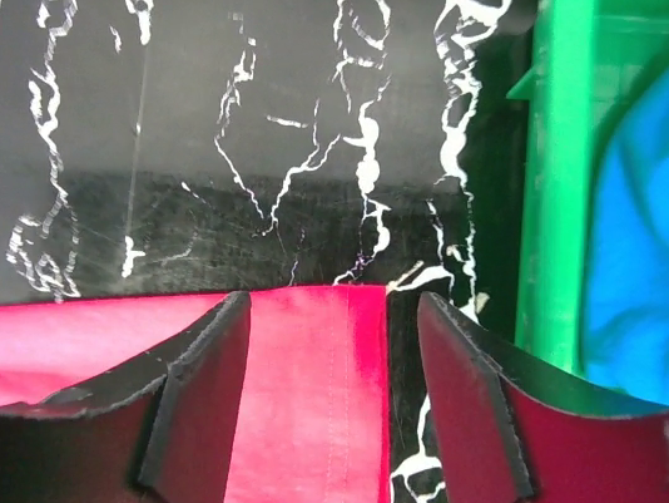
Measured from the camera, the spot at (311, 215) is 0.194 metres away.
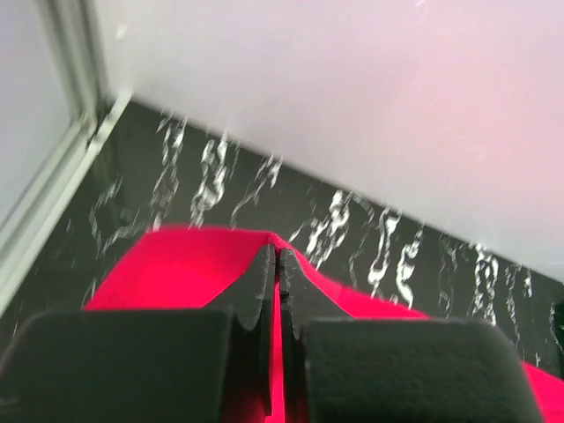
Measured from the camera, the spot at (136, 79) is 0.359 metres away.
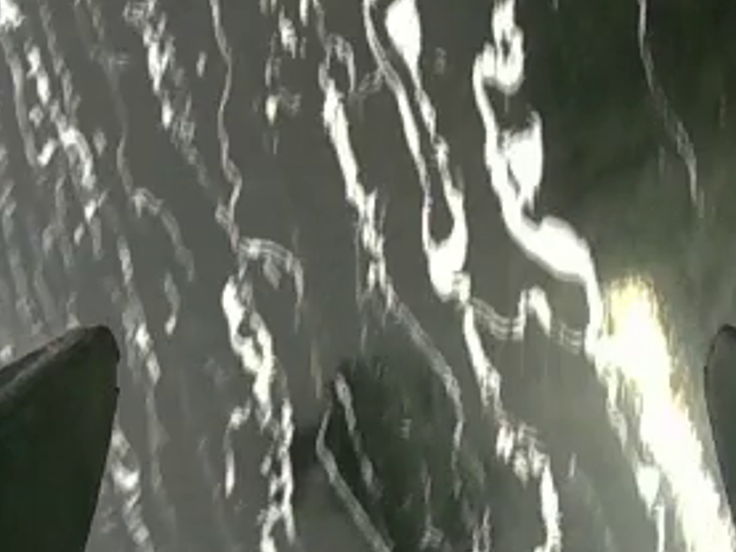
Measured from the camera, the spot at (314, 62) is 0.363 metres away.
